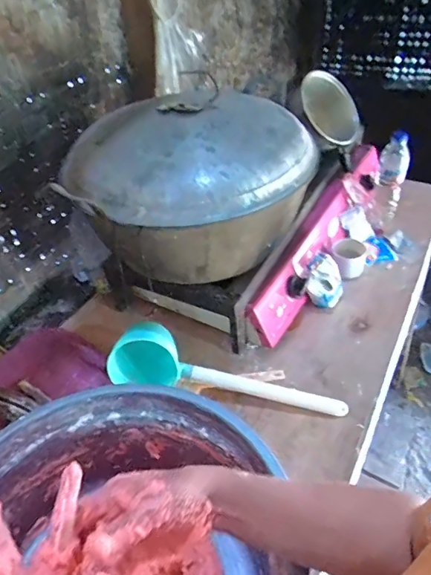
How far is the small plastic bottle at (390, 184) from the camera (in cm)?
103.1
